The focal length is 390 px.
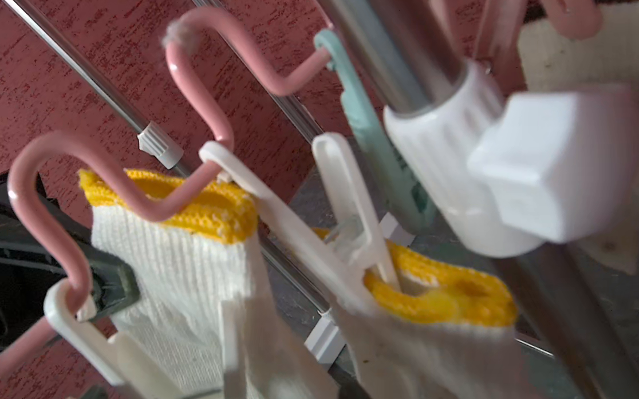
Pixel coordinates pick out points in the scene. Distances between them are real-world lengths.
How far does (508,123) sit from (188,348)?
0.369 feet

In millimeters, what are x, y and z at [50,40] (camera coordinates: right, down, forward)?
(-264, -148, 324)

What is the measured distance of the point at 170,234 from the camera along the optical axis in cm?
11.4

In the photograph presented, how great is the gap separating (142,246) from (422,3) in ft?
0.333

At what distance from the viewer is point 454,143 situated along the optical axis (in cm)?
10.5

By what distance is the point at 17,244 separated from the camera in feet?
0.377

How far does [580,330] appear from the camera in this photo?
0.525 feet

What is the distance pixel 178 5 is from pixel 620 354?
876mm

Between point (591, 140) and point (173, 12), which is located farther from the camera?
point (173, 12)

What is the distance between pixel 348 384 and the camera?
0.317 feet

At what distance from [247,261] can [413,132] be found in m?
0.055

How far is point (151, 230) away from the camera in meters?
0.117

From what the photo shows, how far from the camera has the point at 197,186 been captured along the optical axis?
0.358 feet

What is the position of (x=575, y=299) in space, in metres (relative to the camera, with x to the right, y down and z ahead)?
(0.079, 0.030, 0.152)

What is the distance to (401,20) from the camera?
9.4 centimetres

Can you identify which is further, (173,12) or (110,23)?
(173,12)

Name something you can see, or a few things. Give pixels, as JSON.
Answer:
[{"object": "white clip", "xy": [172, 387]}]

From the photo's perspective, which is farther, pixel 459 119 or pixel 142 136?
pixel 142 136
